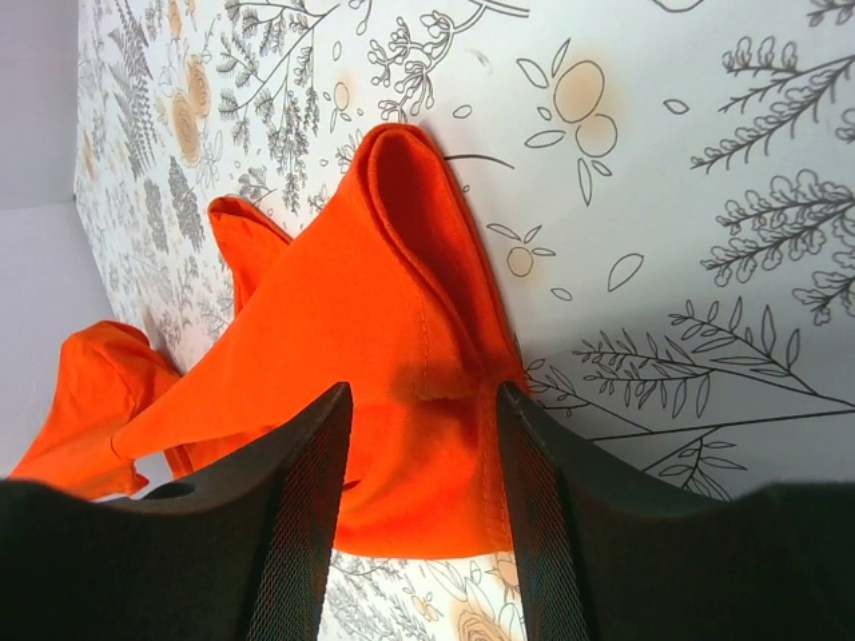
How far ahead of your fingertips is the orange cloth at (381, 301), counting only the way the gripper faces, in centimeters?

2.9

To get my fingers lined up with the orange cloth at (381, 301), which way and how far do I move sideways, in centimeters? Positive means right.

-1.3

